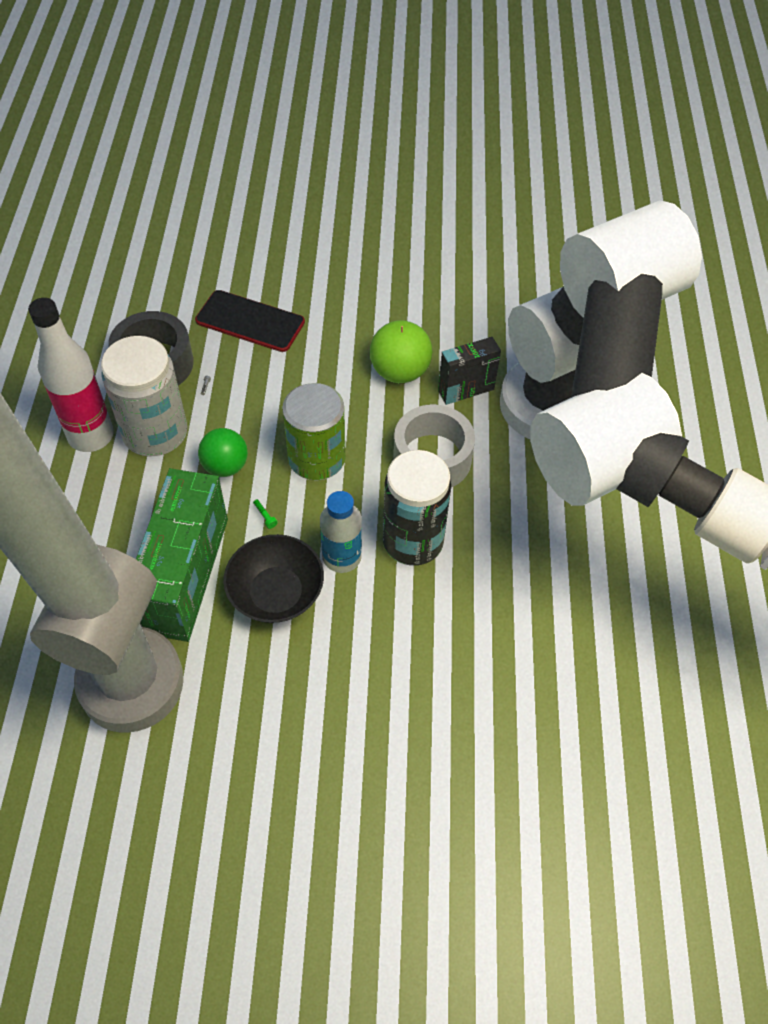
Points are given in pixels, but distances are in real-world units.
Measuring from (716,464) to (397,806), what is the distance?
61.0 cm

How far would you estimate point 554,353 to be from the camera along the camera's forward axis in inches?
45.10

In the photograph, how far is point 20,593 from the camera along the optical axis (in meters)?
1.162

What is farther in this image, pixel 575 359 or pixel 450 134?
pixel 450 134

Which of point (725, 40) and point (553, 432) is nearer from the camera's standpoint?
point (553, 432)

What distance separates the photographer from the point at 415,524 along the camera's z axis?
3.631ft

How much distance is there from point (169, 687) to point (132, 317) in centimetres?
53.9

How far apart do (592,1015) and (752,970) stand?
16.5 centimetres

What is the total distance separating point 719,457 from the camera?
1288 millimetres

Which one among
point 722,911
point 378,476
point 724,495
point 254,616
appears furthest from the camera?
point 378,476

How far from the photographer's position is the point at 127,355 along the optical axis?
1175 mm

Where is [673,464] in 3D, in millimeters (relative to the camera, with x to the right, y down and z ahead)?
(269, -44, 916)

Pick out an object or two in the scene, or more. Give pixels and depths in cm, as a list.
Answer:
- phone [250, 320]: 139.1 cm

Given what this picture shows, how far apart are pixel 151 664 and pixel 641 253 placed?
0.659 m

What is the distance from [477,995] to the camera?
94.0cm

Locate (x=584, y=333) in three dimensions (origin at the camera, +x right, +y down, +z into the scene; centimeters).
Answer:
(20.2, -18.0, 99.5)

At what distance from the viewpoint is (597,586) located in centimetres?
118.1

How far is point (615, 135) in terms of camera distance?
1.642 m
